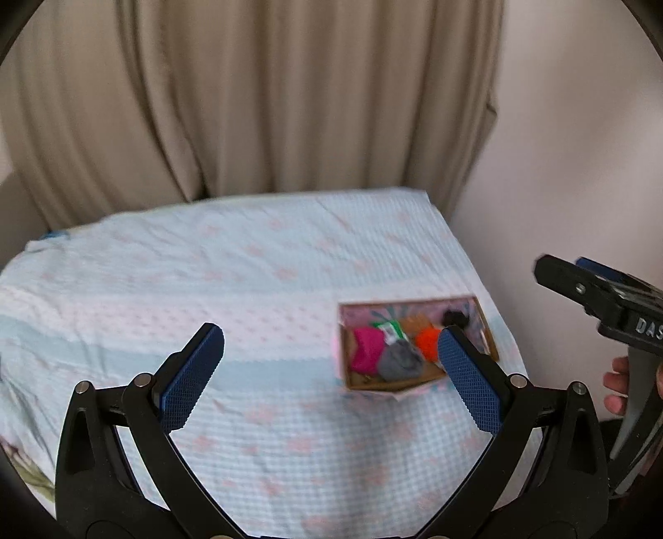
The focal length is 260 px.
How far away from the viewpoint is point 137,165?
0.650 meters

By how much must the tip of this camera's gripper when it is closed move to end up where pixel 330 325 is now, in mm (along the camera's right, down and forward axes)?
(-6, 112, 422)

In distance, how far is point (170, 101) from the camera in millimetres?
543

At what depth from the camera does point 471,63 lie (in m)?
0.561

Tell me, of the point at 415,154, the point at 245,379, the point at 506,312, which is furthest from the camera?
the point at 415,154

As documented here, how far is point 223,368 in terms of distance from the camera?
0.464 m

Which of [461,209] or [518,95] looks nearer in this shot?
[518,95]

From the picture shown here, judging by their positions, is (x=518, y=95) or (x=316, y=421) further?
(x=518, y=95)

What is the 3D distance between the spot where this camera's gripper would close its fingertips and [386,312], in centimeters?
38.4

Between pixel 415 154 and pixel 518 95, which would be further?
pixel 415 154

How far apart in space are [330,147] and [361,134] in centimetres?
11.3

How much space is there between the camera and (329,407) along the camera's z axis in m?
0.428

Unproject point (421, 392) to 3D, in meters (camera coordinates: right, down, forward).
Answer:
(0.178, 0.269, 0.446)

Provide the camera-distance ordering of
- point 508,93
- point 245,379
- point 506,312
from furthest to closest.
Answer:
point 506,312
point 508,93
point 245,379

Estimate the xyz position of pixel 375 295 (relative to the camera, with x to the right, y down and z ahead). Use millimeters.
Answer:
(101, 88, 612)

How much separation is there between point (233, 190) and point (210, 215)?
0.133 meters

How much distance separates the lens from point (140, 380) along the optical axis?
0.062 metres

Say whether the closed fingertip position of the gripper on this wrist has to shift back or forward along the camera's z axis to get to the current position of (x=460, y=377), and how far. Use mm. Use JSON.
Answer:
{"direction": "back", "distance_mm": 44}

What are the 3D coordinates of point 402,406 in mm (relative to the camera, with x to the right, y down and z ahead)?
(135, 289, 429)

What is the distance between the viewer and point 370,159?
85.3cm

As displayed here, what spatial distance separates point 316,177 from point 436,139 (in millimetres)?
472

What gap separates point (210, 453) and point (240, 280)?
0.423m

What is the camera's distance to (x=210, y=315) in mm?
546

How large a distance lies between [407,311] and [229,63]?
78.4 centimetres

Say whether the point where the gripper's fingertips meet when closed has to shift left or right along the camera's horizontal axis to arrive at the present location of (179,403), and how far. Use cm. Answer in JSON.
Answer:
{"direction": "left", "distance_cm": 5.3}

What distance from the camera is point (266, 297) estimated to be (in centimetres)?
59.5

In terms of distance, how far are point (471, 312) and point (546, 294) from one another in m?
0.295
